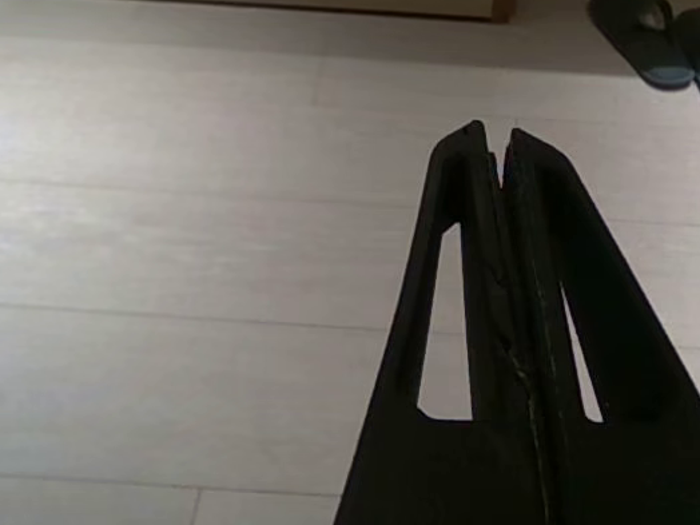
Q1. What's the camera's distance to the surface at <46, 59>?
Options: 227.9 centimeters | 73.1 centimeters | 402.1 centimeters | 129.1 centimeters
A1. 129.1 centimeters

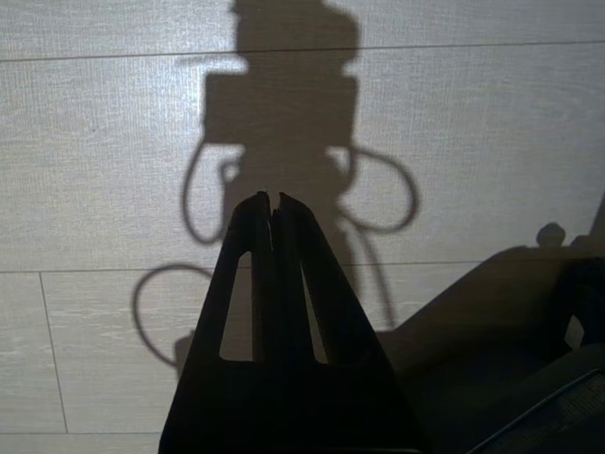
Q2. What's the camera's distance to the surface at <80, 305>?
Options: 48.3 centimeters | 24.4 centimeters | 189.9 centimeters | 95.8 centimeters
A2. 48.3 centimeters

